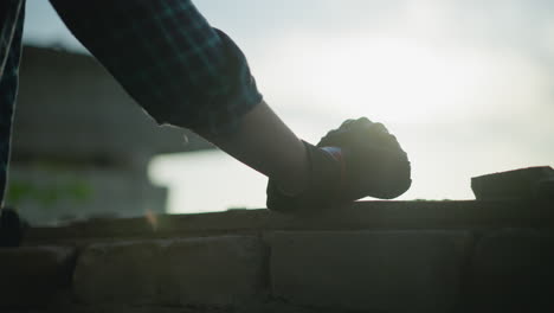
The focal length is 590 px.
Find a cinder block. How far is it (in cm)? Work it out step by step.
Pixel: (173, 272)
Opposite edges: (76, 276), (263, 267)
Span in pixels = √((263 − 76)² + (276 − 267)²) = 187 px
Actual span ≈ 27.0 cm
Depth = focal length × actual span ÷ span in pixels = 590 × 27.0 ÷ 187 = 85.2 cm
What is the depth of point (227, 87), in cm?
73.5
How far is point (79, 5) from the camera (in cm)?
72.0
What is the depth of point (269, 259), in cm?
82.9
